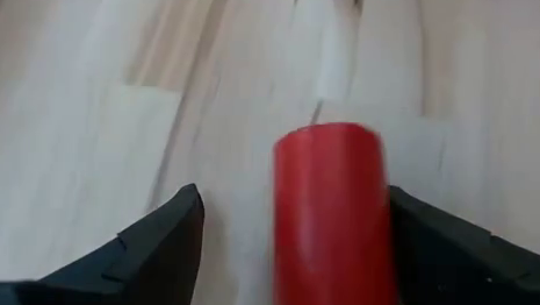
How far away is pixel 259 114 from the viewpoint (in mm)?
110

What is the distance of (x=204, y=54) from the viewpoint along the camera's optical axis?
0.117 meters

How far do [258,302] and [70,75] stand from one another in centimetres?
9.0

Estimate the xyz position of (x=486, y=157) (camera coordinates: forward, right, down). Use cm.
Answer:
(10.3, 5.8, 0.1)

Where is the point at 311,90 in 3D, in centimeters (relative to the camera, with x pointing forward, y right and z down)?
(11.2, 1.2, -1.8)

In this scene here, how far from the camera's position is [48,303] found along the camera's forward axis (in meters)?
0.039

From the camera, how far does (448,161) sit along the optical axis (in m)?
0.103

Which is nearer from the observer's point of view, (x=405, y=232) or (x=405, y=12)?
(x=405, y=232)

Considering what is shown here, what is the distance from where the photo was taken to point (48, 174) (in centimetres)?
10.7

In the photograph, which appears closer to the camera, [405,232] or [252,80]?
[405,232]

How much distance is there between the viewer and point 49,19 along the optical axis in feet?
0.408

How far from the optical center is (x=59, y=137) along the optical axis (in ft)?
0.363

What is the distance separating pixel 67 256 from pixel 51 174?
0.025 meters

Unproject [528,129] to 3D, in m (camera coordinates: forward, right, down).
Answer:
(0.105, 0.071, -0.006)

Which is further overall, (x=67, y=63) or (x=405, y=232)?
(x=67, y=63)

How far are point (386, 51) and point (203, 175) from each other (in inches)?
2.59

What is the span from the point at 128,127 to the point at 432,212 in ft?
0.281

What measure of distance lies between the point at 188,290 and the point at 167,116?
0.163 feet

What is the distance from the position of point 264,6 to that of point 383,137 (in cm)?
5.7

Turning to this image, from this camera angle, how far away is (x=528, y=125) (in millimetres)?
105

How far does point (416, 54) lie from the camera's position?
4.48 inches
